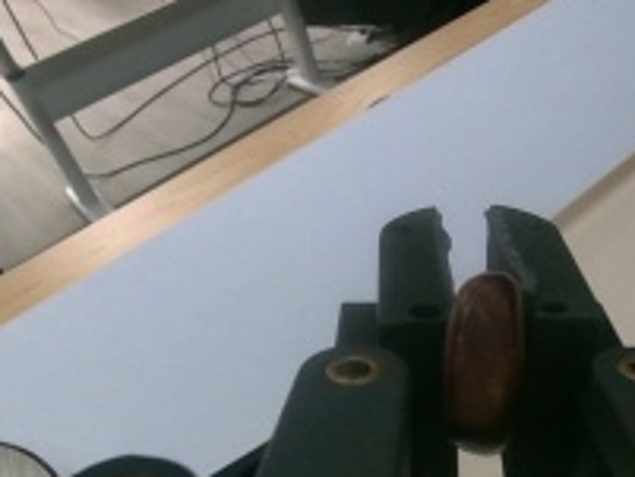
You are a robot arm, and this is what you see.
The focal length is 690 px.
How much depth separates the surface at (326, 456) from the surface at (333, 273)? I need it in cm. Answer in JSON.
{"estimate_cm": 34.2}

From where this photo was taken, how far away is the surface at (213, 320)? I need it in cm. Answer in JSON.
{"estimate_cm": 40.4}

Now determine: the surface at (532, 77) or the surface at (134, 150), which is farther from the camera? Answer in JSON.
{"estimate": "surface at (134, 150)"}

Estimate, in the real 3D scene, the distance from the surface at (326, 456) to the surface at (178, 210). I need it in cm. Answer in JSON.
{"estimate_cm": 50.2}

